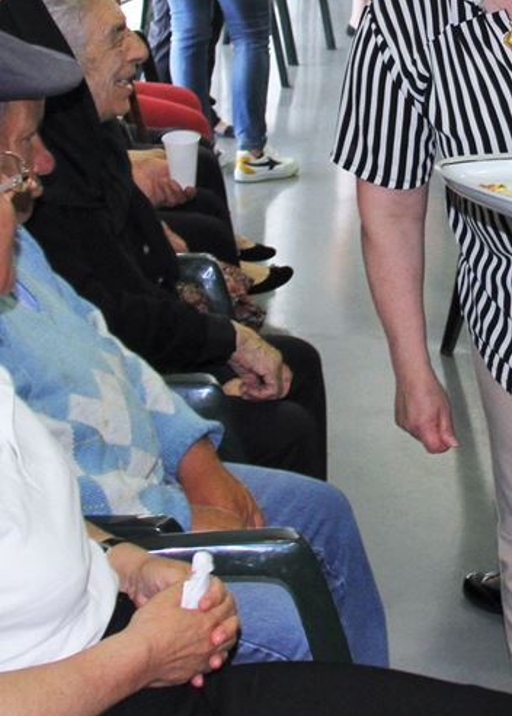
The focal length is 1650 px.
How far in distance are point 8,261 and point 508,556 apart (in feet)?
3.36

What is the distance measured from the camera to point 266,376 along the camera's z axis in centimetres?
295

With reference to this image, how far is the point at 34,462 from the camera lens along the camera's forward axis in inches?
66.2

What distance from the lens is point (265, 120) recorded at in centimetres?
676

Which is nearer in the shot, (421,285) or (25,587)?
(25,587)

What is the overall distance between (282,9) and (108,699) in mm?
7306

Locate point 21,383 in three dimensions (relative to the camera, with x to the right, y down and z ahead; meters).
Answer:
(-0.31, 0.03, 2.20)

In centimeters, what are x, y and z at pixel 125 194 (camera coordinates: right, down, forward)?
(-23, -29, 297)

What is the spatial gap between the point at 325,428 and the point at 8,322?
108 centimetres

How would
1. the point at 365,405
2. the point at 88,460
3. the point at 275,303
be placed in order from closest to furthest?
the point at 88,460
the point at 365,405
the point at 275,303

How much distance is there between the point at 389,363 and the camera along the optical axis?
14.3 feet

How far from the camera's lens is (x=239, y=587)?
84.4 inches

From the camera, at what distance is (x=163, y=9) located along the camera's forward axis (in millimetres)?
6535

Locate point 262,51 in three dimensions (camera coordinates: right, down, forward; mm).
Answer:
(24, -1149, 6170)

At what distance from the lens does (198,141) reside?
4.03 meters

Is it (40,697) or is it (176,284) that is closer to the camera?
(40,697)

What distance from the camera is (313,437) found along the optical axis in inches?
115

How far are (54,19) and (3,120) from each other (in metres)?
0.82

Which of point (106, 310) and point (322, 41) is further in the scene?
point (322, 41)

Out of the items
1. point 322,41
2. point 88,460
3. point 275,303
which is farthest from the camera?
point 322,41

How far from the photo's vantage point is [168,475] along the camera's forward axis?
7.99ft

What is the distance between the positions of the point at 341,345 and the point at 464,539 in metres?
1.19

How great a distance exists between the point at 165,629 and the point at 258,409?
127 centimetres
